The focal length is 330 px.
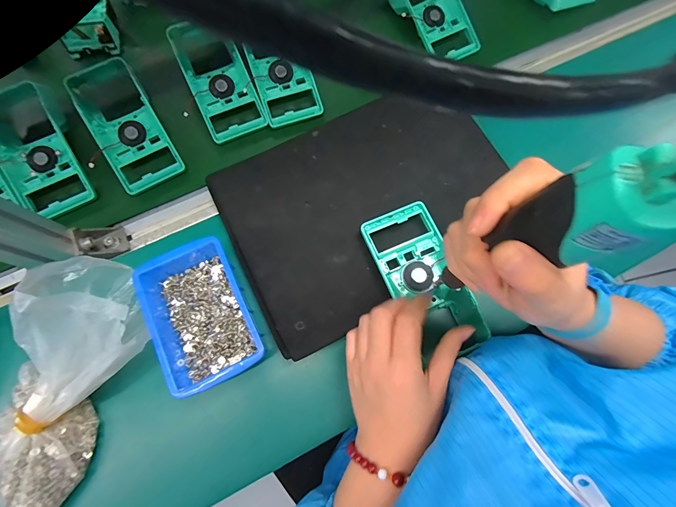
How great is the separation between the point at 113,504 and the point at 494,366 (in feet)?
1.283

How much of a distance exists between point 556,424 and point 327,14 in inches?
24.15

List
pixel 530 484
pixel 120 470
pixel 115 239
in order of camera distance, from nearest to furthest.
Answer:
pixel 530 484, pixel 120 470, pixel 115 239

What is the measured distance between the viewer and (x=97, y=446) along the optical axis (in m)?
0.351

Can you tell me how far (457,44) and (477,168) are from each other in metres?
0.237

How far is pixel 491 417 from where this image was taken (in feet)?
0.776

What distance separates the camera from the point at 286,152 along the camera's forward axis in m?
0.420

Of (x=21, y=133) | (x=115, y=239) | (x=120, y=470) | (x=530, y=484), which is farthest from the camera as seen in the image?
(x=21, y=133)

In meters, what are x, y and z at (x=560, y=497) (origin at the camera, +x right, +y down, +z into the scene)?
(0.135, 0.148, 0.199)

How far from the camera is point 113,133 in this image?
0.441 meters

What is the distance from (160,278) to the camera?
38.4 cm

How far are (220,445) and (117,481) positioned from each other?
103 millimetres

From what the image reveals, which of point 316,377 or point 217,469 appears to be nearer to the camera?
point 217,469

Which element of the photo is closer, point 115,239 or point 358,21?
point 115,239

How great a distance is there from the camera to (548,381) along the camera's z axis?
0.838ft

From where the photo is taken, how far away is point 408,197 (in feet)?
1.333

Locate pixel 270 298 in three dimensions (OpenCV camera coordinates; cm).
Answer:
(-7.6, 5.0, 36.7)

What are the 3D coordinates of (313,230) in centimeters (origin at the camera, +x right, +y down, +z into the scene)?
(-2.9, -2.8, 39.5)

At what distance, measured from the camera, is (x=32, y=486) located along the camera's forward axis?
311 millimetres

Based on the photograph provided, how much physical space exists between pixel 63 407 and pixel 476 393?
36.9 centimetres

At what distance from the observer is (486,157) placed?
1.378ft

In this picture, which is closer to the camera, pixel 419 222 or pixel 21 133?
pixel 419 222

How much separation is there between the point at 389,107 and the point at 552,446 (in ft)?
1.292
